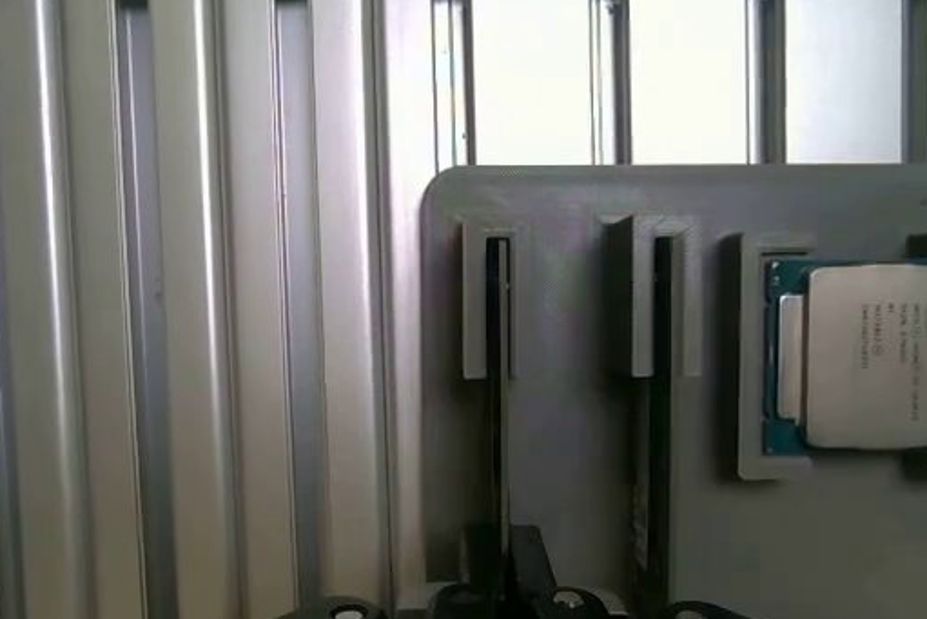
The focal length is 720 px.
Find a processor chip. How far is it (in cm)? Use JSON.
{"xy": [886, 329], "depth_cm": 16.1}
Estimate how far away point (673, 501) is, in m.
0.156
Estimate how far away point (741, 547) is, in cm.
17.8
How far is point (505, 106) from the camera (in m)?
0.181
